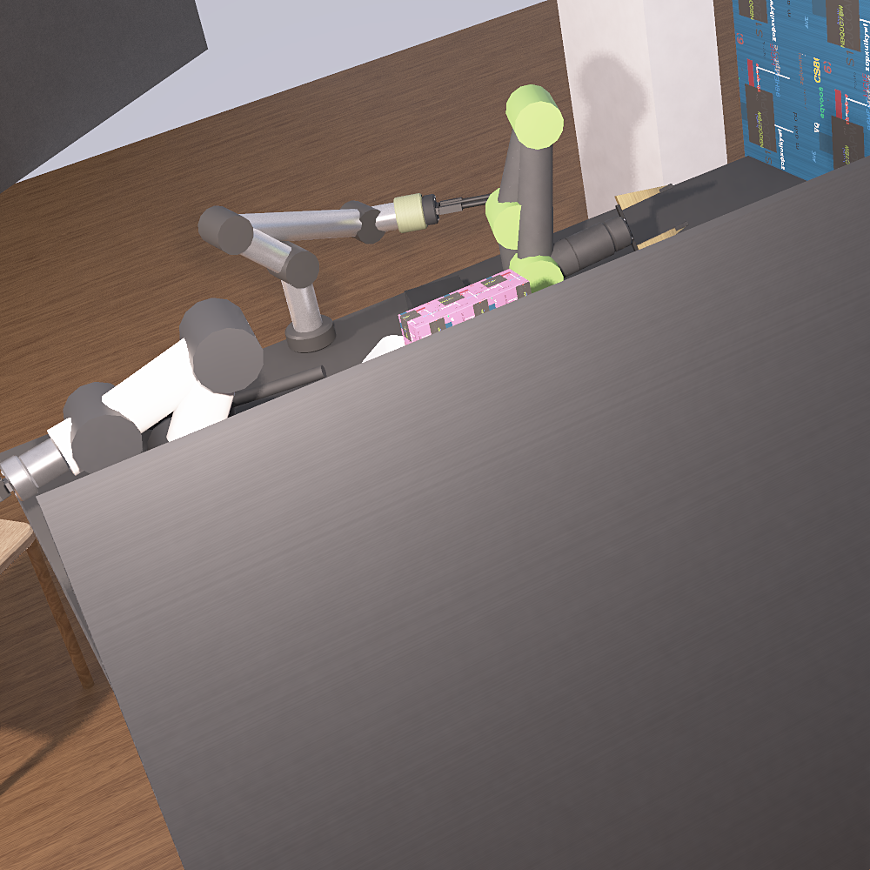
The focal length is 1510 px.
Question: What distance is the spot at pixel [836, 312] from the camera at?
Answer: About 2.10m.

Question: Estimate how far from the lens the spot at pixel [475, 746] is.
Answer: About 2.14m.

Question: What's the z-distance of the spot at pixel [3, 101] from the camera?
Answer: About 6.49m.

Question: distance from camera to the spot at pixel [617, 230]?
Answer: About 2.62m.

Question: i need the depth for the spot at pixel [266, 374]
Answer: About 2.73m.

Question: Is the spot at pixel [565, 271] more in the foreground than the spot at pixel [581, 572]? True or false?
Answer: False.

